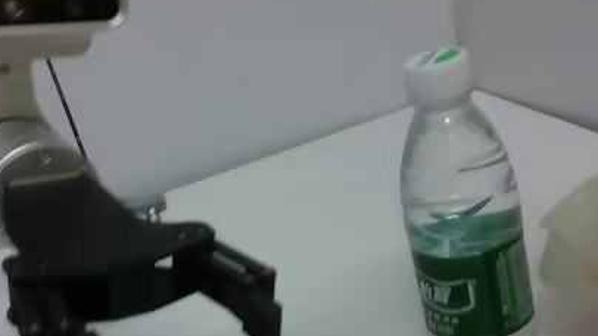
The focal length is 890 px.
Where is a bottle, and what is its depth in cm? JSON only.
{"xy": [460, 196], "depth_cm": 43.9}
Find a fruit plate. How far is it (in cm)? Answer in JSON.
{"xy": [588, 227], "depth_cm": 51.8}
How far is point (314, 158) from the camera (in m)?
0.868
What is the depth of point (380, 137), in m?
0.872
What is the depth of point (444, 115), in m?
0.432
